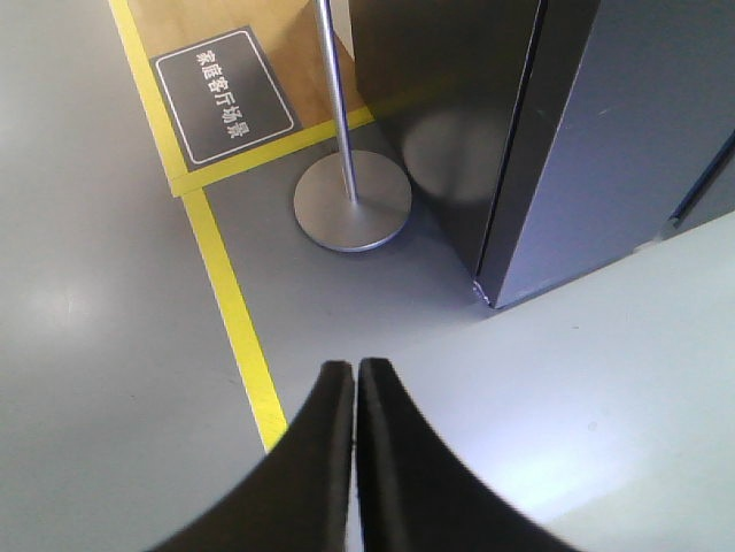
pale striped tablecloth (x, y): Can't see any pale striped tablecloth.
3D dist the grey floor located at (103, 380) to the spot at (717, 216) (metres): 1.317
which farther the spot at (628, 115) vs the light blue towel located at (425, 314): Not in the image.
